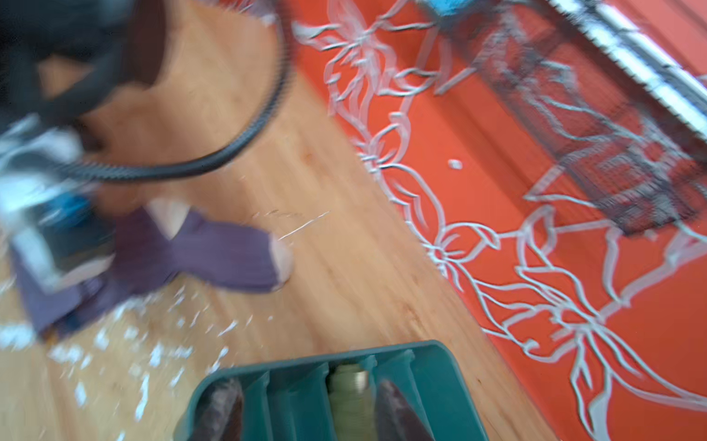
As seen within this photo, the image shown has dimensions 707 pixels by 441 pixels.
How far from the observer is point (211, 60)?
1.788ft

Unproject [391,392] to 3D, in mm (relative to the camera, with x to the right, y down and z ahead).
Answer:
(10, 45, 88)

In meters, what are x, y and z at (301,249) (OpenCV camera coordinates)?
(-0.078, 0.039, 0.438)

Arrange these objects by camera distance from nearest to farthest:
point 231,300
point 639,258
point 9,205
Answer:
point 9,205 < point 231,300 < point 639,258

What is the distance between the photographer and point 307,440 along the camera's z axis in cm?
28.0

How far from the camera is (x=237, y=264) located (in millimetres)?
357

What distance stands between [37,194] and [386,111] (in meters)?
0.619

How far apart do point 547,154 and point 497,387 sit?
36.5cm

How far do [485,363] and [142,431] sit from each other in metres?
0.523

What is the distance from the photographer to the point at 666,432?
1.748ft

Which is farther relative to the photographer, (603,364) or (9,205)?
(603,364)

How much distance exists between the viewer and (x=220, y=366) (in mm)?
288

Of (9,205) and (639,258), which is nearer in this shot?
(9,205)

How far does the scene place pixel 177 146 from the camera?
393mm

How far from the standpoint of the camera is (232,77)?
0.558m

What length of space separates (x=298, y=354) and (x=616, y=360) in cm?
51.2

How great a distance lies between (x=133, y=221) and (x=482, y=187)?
1.831ft

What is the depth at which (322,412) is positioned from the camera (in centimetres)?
26.5

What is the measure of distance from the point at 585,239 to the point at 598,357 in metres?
0.183

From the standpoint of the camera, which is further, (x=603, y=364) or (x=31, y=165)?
(x=603, y=364)

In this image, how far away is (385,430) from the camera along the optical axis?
87mm

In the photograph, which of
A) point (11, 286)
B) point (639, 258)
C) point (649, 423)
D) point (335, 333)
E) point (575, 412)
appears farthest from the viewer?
point (575, 412)

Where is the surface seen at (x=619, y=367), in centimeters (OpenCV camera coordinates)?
(40.6, 21.5, 54.8)
